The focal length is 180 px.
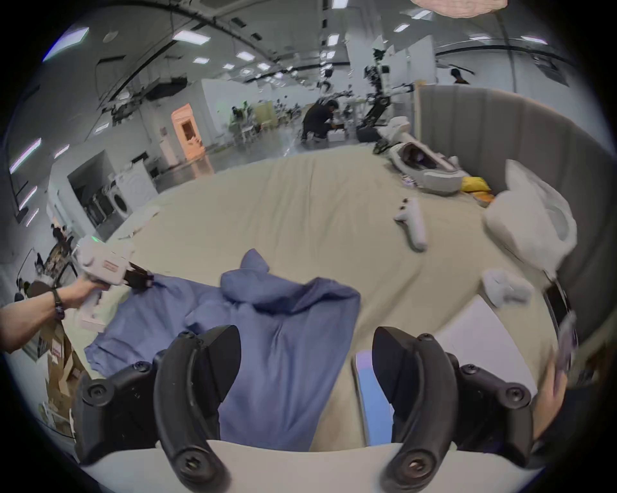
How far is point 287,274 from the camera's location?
30.5 centimetres

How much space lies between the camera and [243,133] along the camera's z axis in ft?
16.147

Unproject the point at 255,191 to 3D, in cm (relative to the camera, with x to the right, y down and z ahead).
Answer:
(-17.8, -18.8, 58.1)

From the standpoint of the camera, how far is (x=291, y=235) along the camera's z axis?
0.379m

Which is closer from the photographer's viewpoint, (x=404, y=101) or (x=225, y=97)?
(x=404, y=101)

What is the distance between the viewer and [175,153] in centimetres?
538.4

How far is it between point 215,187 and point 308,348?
0.766 m

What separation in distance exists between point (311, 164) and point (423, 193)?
44.9 centimetres

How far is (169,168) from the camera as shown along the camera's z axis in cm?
544.2

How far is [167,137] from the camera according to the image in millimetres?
4872

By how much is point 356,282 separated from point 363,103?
4075 millimetres

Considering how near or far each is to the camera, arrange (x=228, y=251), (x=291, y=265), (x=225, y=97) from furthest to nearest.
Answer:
(x=225, y=97)
(x=228, y=251)
(x=291, y=265)

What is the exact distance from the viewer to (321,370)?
185 millimetres

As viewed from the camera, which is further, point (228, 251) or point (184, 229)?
point (184, 229)

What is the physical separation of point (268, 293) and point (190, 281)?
0.634 ft

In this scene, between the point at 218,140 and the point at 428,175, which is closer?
the point at 428,175

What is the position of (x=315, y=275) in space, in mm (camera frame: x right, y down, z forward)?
(10, 46, 294)

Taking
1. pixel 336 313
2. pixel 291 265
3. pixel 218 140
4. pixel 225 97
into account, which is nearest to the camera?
pixel 336 313

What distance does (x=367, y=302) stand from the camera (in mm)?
243

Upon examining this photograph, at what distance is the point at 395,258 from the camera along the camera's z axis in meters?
0.291

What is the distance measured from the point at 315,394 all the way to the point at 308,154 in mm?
909

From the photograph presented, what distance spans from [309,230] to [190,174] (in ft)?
15.434

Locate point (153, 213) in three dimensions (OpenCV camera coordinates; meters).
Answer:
(-0.781, -0.169, 0.692)
